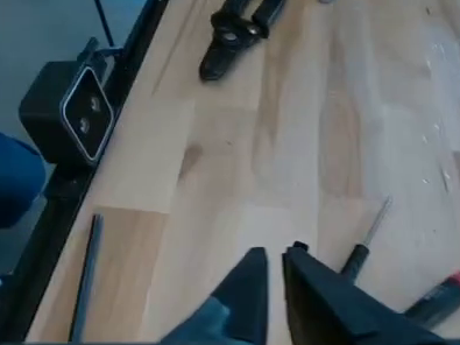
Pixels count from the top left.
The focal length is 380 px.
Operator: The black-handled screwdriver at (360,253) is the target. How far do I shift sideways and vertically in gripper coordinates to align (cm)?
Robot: 5.3 centimetres to the right; 4.4 centimetres down
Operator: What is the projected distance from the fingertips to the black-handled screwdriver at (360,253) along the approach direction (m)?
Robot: 0.085 metres
